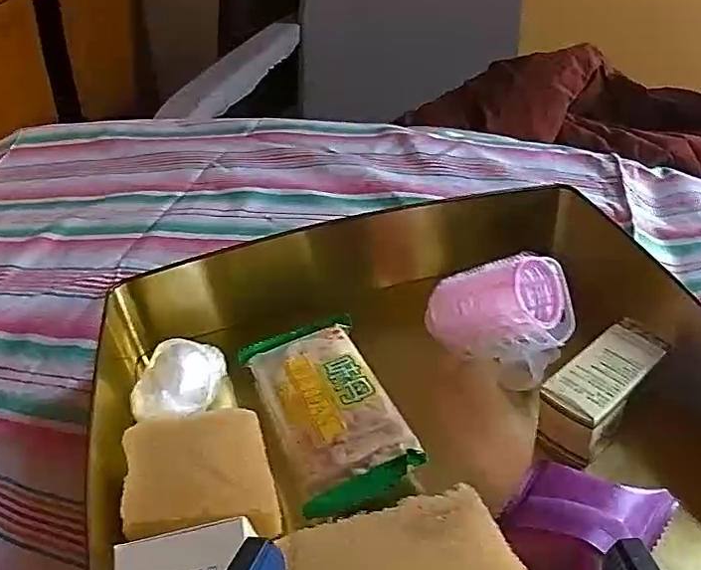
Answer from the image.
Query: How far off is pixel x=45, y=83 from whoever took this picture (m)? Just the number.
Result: 1.053
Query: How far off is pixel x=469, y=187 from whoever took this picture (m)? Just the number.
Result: 0.460
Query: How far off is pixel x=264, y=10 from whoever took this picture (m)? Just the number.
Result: 1.079
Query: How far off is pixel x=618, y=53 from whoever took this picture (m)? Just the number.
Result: 0.888
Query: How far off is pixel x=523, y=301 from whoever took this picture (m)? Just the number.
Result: 0.260
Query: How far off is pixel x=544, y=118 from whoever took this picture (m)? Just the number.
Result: 0.601
